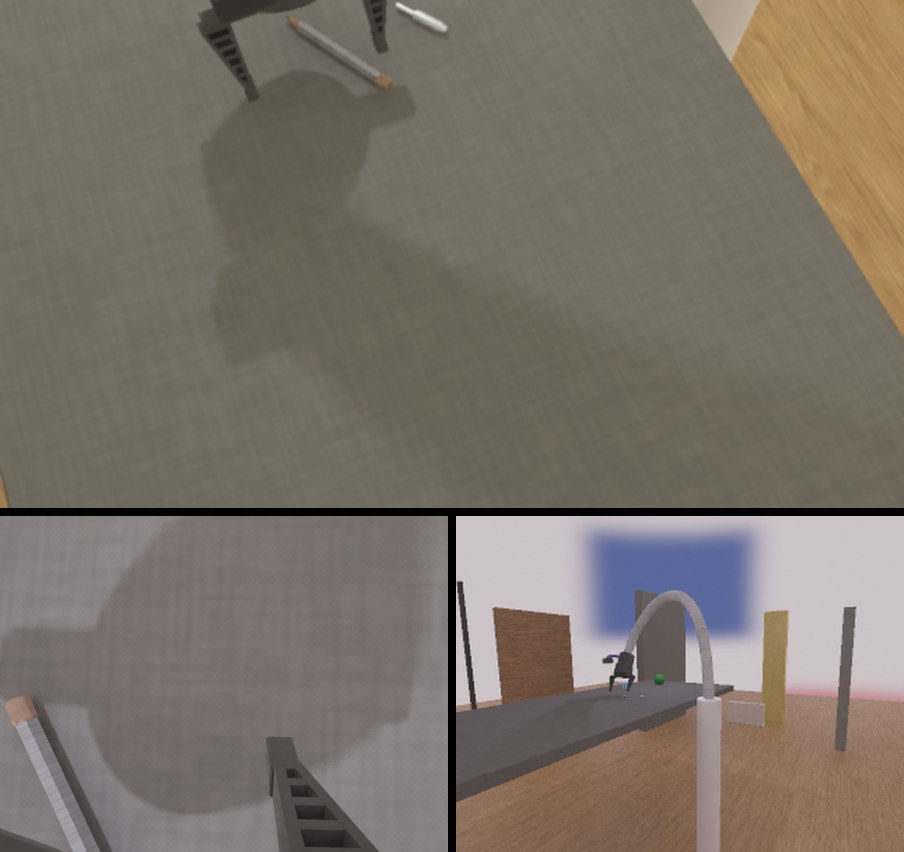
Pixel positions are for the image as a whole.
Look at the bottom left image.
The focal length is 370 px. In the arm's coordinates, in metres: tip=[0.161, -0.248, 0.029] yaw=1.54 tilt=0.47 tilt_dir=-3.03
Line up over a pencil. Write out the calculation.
Pencil: at (50, 774)
Where the gripper would land: (143, 742)
Gap right in the image ≈ -0.032 m
Gap up in the image ≈ -0.012 m
Image right, in the arm's axes = (cos(yaw), sin(yaw)) = (cos(1.54), sin(1.54)) = (0.031, 1.000)
Image up, in the arm's axes = (-sin(yaw), cos(yaw)) = (-1.000, 0.031)
Move = gap right · image right + gap up · image up = -0.032 · (0.031, 1.000) + (-0.012) · (-1.000, 0.031) = (0.011, -0.032) m
New position = tip + move = (0.161, -0.248) + (0.011, -0.032) = (0.172, -0.280) m
Length of the move = √(0.011² + (-0.032)²) = 0.034 m
Lined up already (within 0.02 m)? 0.034 ≥ 0.02, so no
